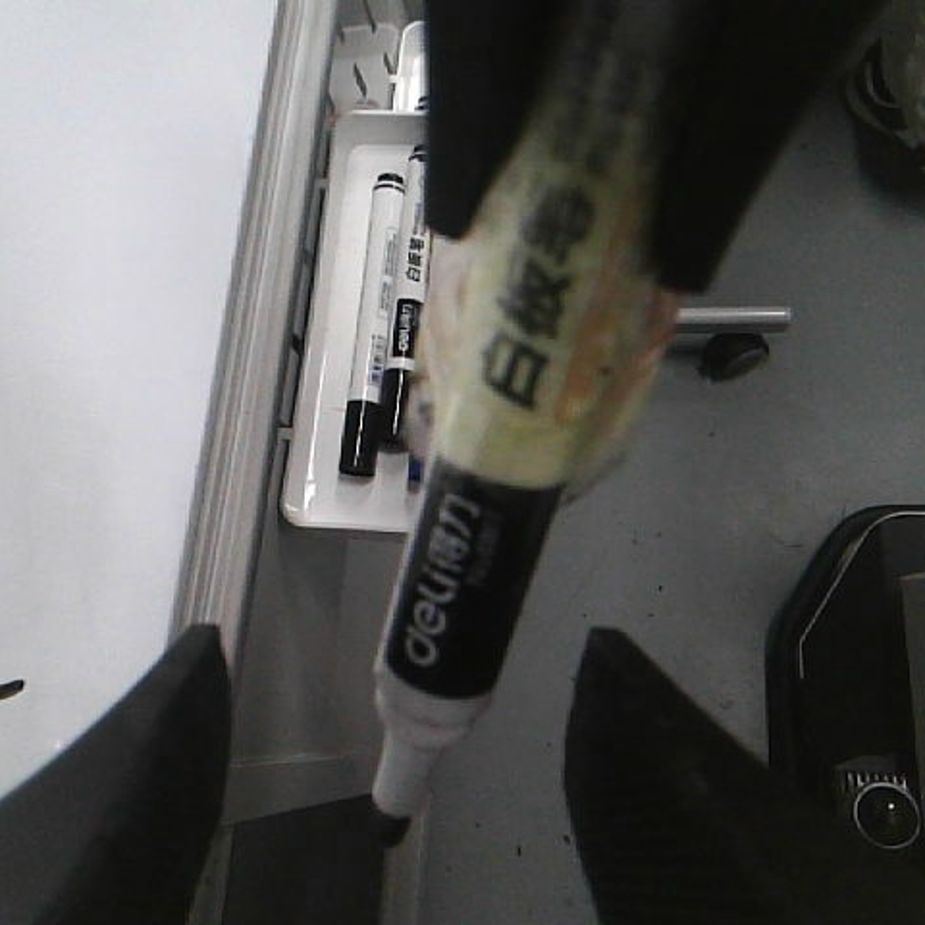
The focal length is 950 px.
Q: How far must the end effector move forward until its tips are level with the marker seen at [363, 422]? Use meters. No need to be exact.
A: around 0.29 m
Q: what sideways move puts the gripper in line with the marker seen at [363, 422]? Use meters. No need to be exact.
A: 0.01 m left
